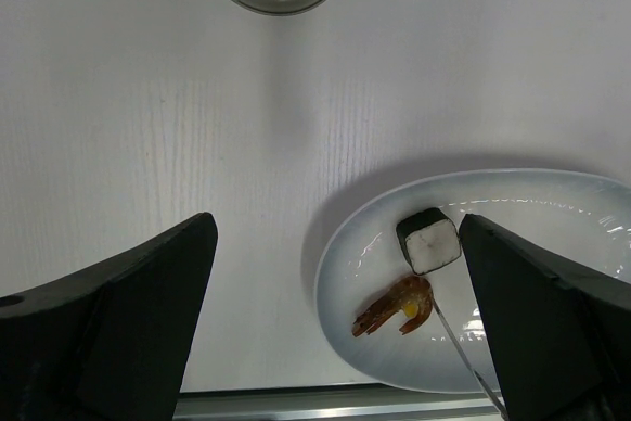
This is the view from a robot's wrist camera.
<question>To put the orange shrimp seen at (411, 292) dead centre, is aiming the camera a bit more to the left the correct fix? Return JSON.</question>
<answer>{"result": "no"}</answer>
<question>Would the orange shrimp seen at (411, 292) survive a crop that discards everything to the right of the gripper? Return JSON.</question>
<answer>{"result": "no"}</answer>
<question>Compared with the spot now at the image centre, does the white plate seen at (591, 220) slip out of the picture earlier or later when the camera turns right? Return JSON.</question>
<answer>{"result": "later"}</answer>
